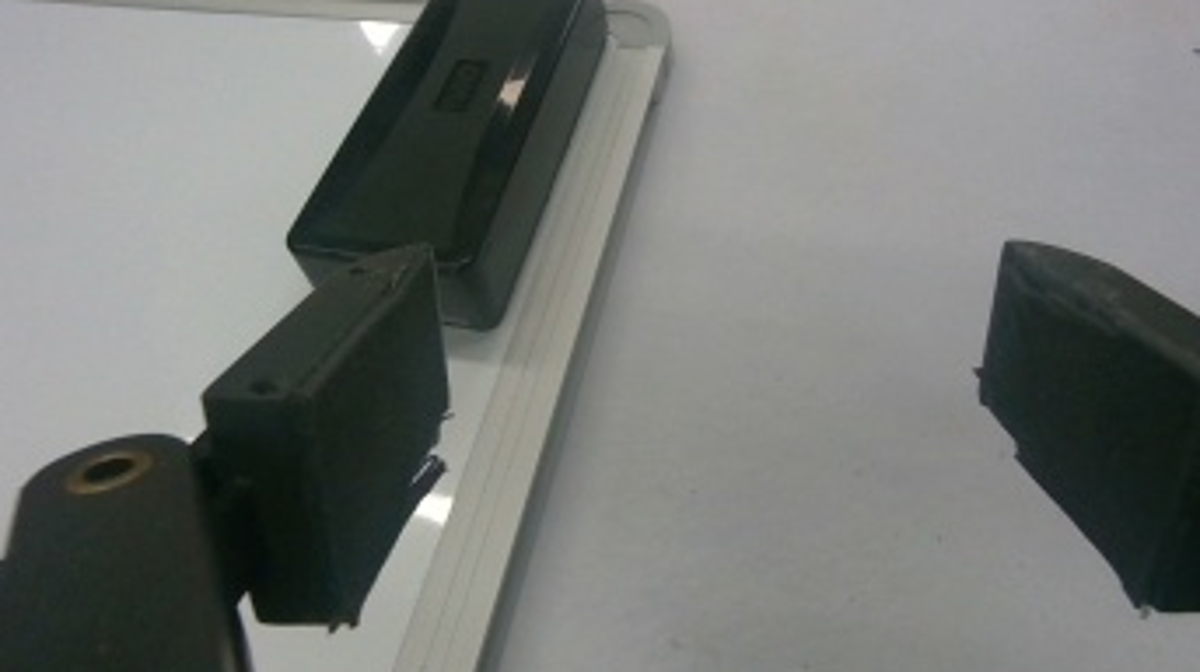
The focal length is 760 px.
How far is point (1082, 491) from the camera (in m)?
0.08
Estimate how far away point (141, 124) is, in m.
0.26
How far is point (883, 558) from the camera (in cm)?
16.7
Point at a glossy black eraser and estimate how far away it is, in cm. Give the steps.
Pixel: (453, 124)
Opposite edges: (372, 92), (559, 162)
Span in the image = sqrt((559 - 372)^2 + (162 - 92)^2) = 200 px
True span ≈ 5.6 cm
Depth = focal length * true span / span in the image = 760 * 5.6 / 200 = 21.3 cm
